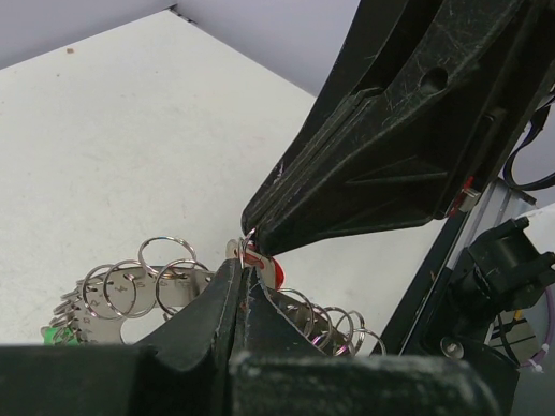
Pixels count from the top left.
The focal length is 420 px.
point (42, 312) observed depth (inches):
16.9
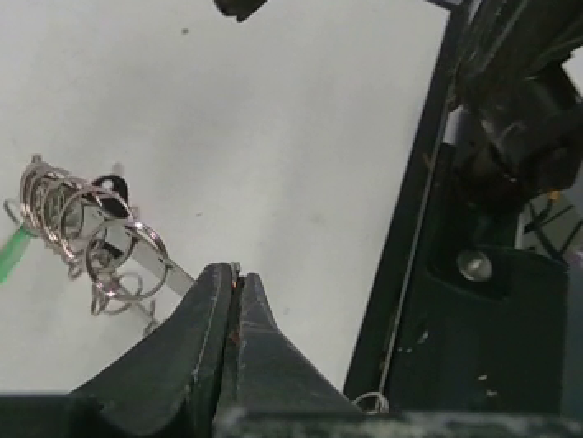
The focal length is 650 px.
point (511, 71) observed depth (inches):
5.5
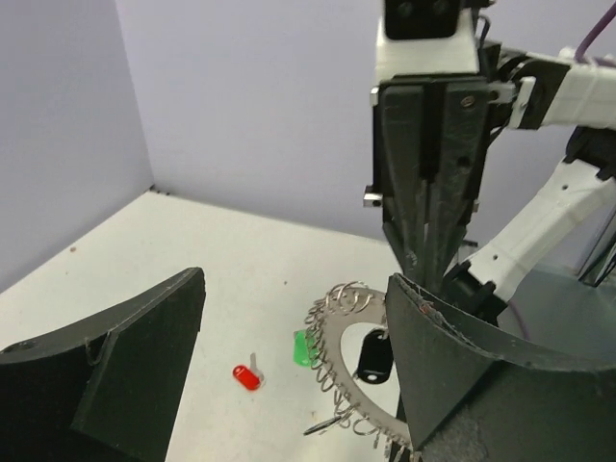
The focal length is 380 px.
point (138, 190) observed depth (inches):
37.9
